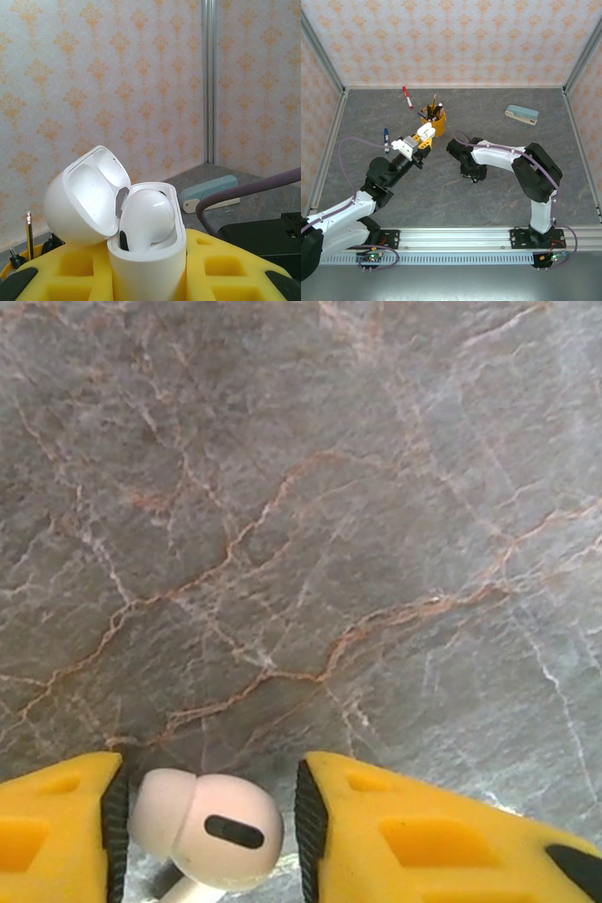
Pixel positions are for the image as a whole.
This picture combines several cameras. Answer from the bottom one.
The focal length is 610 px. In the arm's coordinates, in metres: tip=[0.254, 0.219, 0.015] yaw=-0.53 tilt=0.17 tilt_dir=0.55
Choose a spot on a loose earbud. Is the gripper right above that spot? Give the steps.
Loose earbud: at (207, 823)
Spot straight below the gripper: (215, 778)
Error right in the image ≈ -0.002 m
Error up in the image ≈ 0.000 m
Image right, in the arm's axes = (cos(yaw), sin(yaw)) = (cos(-0.53), sin(-0.53)) = (0.863, -0.506)
Image up, in the arm's axes = (-sin(yaw), cos(yaw)) = (0.506, 0.863)
Move = error right × image right + error up × image up = -0.002 × (0.863, -0.506) + 0.000 × (0.506, 0.863) = (-0.002, 0.001) m
Target = tip + move = (0.254, 0.219) + (-0.002, 0.001) = (0.252, 0.220) m
Length of the move = √((-0.002)² + 0.001²) = 0.002 m
Lined up (within 0.02 m)? 0.002 < 0.02, so yes
